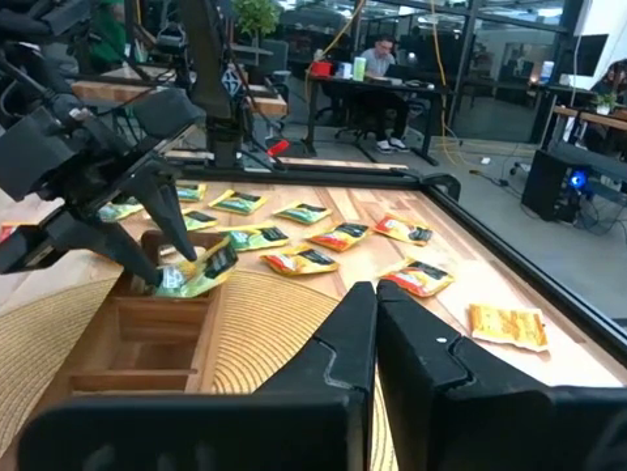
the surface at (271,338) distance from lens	0.36 m.
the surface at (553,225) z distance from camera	3.07 m.
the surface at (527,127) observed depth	4.32 m.
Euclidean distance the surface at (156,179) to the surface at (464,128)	4.56 m.
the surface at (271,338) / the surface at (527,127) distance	4.74 m.
